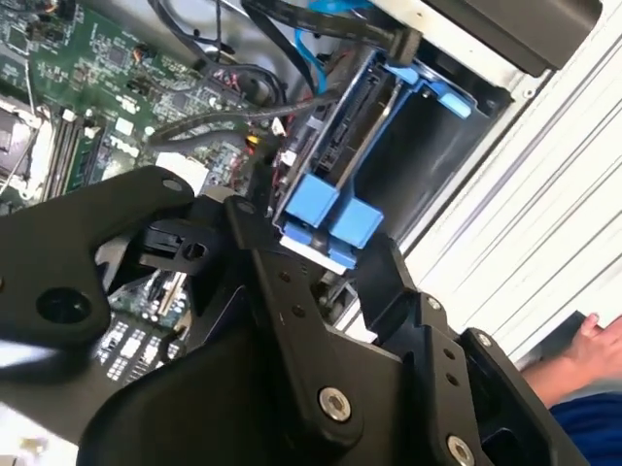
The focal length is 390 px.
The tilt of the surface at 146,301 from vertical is 81 degrees.
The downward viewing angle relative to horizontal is 62 degrees.
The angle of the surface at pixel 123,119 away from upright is 89 degrees.
